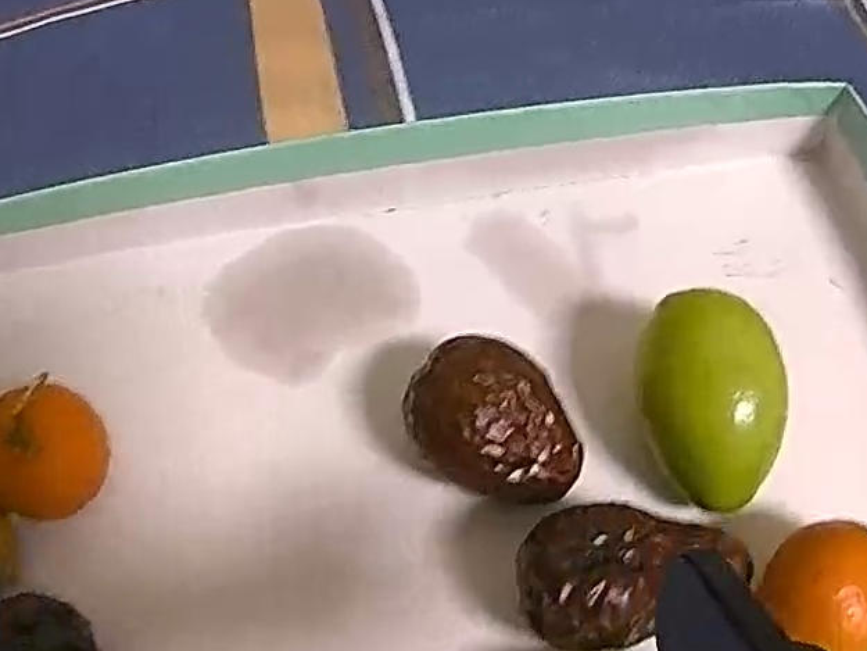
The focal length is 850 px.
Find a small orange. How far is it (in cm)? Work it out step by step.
Location: (40, 439)
Opposite edges: (42, 376), (42, 519)
Apparent span = 519 - 376 = 143 px
Real span ≈ 3.6 cm
Distance from the camera = focal length · real span / apparent span = 850 · 3.6 / 143 = 21.4 cm
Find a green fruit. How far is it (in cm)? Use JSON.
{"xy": [710, 369], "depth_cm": 17.6}
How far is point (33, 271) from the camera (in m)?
0.26
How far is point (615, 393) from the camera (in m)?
0.21
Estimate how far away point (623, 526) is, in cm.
16.6
